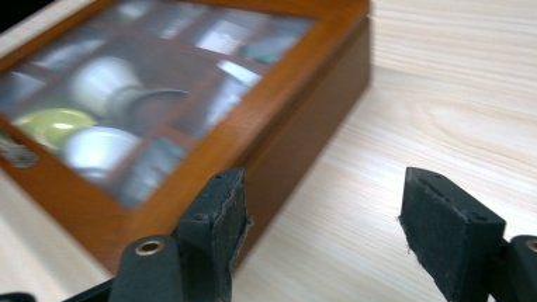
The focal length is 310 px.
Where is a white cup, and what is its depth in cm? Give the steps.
Position in the image: (106, 84)
Edges: (84, 106), (127, 63)
Apparent size = √((127 − 84)² + (106 − 63)²) = 61 px
Actual size ≈ 4.4 cm
Depth = focal length × actual size / apparent size = 310 × 4.4 / 61 = 22.4 cm
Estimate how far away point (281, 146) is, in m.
0.16
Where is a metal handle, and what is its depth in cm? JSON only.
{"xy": [21, 158], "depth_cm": 15.8}
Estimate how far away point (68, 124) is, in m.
0.19
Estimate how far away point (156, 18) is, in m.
0.25
